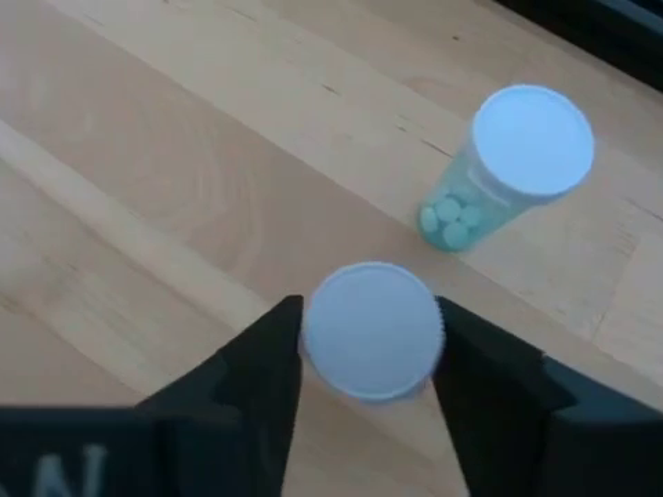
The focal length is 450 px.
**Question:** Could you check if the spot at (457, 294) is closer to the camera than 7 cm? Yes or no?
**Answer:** No

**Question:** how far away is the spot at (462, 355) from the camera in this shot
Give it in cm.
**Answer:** 8.5 cm

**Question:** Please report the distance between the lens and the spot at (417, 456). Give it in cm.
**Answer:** 13.7 cm

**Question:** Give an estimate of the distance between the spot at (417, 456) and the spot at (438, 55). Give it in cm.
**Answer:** 14.4 cm

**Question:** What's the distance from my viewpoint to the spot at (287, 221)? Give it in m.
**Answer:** 0.154 m

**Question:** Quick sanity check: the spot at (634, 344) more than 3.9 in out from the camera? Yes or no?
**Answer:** Yes

